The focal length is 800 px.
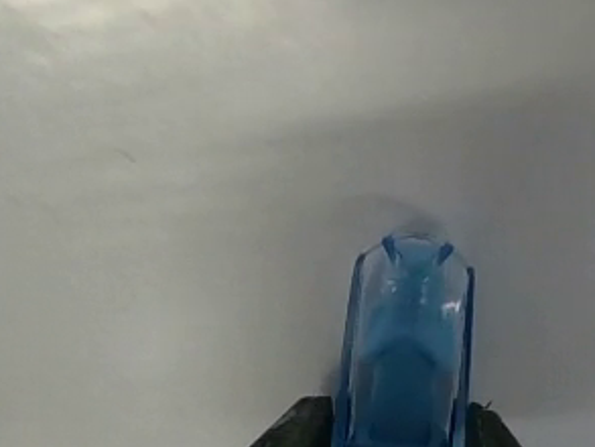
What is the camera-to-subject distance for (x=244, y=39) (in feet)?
0.441

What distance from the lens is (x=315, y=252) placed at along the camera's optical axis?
0.144 meters

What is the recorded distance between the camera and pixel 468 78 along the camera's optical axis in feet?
0.430

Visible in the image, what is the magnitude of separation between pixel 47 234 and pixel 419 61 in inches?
2.82

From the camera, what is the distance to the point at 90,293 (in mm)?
152

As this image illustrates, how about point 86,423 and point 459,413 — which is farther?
point 86,423

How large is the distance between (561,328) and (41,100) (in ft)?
0.321

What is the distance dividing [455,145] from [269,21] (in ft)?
0.117

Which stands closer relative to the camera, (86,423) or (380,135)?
(380,135)

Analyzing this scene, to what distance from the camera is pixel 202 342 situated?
0.153m

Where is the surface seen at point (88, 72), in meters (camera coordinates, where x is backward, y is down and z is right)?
(-0.140, -0.024, -0.033)

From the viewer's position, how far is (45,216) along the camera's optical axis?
0.149m

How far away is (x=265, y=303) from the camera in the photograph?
14.8 centimetres

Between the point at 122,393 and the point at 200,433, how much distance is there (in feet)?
0.055

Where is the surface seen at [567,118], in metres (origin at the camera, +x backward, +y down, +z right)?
(-0.131, -0.018, 0.045)

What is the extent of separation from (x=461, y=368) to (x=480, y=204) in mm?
30

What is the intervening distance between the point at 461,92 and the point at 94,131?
6.1 cm

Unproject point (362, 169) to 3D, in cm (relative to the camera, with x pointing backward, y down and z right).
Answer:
(-13.8, -0.9, 1.1)

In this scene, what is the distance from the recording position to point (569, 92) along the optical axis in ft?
0.425

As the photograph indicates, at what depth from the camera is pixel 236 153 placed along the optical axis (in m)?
0.140
